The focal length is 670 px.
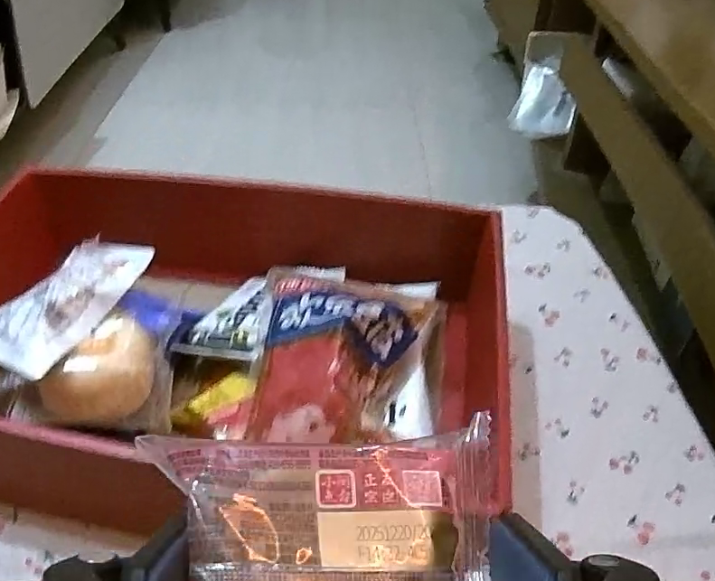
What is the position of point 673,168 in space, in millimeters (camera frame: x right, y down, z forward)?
(257, -105, 504)

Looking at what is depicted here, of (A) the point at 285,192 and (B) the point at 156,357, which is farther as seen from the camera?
(A) the point at 285,192

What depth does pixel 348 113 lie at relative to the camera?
49.33 inches

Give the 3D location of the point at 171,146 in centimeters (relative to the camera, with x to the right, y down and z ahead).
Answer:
(-32.1, -25.5, 112.8)

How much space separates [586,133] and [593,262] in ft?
1.42

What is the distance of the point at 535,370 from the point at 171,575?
299mm

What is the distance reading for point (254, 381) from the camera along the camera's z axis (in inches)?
11.82

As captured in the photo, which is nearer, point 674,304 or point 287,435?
point 287,435

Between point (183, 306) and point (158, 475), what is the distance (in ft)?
0.55

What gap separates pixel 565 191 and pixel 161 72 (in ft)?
3.15

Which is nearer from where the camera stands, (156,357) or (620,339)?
(156,357)

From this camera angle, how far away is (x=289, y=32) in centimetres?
162.7

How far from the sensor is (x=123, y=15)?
1650 mm

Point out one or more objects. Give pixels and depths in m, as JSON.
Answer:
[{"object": "pastry packet", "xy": [334, 562], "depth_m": 0.122}]

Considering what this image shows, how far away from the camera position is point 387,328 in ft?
1.03

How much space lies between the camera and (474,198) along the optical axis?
1.04 metres

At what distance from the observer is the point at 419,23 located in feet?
5.71

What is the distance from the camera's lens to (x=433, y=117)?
1270 mm
